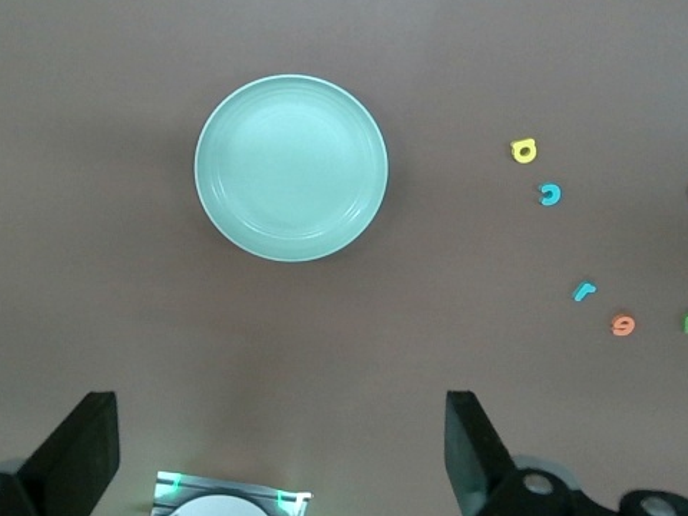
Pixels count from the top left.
<question>How far is it from the fingertips to the green plate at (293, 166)? Use a full sentence.</question>
<answer>Measured at the fingertips, my distance to the green plate is 43.7 cm.</answer>
